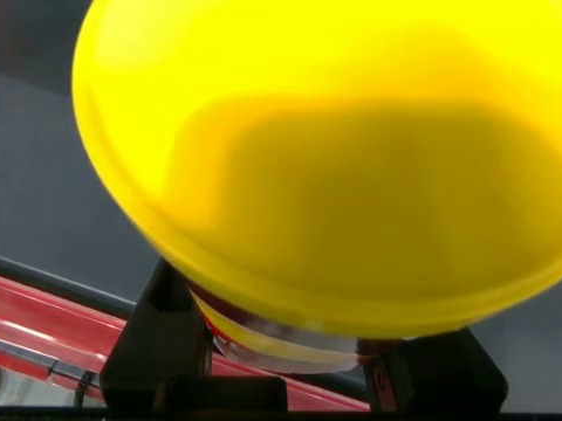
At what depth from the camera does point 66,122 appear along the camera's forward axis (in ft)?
0.880

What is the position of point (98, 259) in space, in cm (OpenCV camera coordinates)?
(-10.8, 2.9, 22.0)

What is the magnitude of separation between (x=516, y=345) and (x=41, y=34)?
16.95 inches

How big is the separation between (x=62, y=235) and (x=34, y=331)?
0.056 meters

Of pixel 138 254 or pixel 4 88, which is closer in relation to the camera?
pixel 138 254

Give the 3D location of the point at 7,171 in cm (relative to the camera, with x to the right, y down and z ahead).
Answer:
(-17.9, -2.6, 23.6)

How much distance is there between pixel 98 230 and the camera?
22.9cm

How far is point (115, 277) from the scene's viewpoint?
0.708ft

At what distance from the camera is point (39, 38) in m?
0.309

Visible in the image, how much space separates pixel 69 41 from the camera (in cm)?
31.4

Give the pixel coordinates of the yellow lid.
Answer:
(343, 152)

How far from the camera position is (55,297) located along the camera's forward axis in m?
0.205

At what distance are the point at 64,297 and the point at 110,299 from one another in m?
0.025

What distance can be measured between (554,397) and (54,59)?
1.394 ft

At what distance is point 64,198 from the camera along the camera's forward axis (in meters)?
0.236

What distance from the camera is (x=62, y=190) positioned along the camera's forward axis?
0.238m

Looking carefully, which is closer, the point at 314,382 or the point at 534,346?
the point at 314,382

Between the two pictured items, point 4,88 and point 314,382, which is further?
point 4,88
